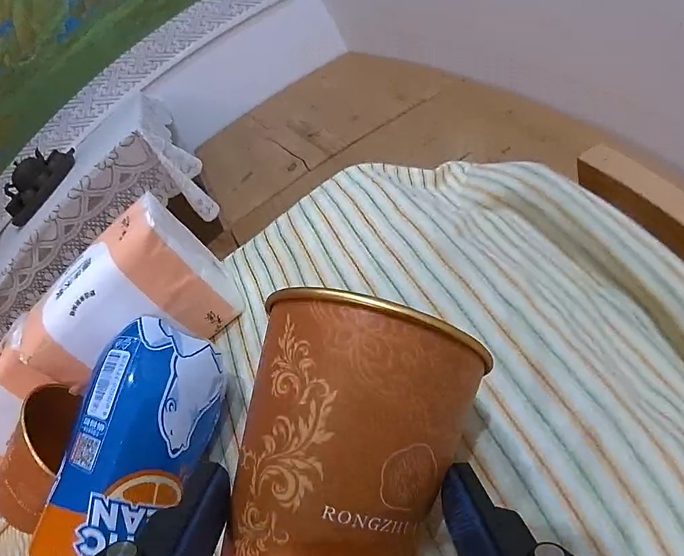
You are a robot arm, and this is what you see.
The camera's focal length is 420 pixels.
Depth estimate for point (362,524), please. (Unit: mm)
86 mm
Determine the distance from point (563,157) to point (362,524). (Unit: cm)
76.5 cm
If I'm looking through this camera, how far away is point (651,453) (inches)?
4.2 in
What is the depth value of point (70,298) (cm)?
18.5 cm
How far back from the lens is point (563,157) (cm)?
67.3 cm
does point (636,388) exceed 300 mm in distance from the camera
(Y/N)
N
